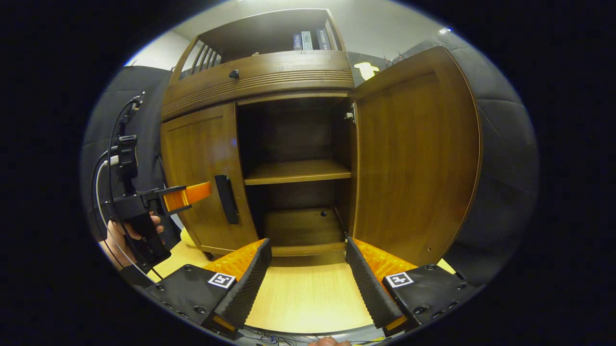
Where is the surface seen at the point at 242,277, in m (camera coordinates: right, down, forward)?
(-0.043, 0.073, 0.071)

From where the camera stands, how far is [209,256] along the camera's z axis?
45.1 cm

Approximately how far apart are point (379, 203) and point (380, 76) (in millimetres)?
246

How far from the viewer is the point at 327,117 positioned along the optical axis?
627 millimetres

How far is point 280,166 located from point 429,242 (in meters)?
0.471

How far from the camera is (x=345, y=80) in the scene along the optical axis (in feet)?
0.932

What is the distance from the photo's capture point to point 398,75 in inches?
5.31

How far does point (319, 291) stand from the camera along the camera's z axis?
346mm

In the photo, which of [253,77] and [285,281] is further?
[285,281]

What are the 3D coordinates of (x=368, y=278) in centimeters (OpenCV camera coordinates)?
(3.8, 7.3, 7.3)

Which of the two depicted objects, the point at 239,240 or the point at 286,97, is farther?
the point at 239,240

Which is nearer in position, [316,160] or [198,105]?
[198,105]

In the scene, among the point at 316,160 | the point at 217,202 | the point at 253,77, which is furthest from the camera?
the point at 316,160

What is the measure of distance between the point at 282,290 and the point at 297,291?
0.048 m

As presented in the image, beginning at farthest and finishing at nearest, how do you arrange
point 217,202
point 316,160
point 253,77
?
point 316,160 > point 217,202 > point 253,77

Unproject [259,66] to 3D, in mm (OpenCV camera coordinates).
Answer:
(-122, -302, 264)

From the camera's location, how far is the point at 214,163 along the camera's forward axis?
0.325 meters

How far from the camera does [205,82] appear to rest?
25.9cm

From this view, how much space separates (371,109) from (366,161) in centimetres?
11.5

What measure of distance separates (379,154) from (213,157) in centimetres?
36.2

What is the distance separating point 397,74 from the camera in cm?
13.4

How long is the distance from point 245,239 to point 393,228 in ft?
1.304

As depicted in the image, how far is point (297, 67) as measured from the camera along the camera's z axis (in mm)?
271
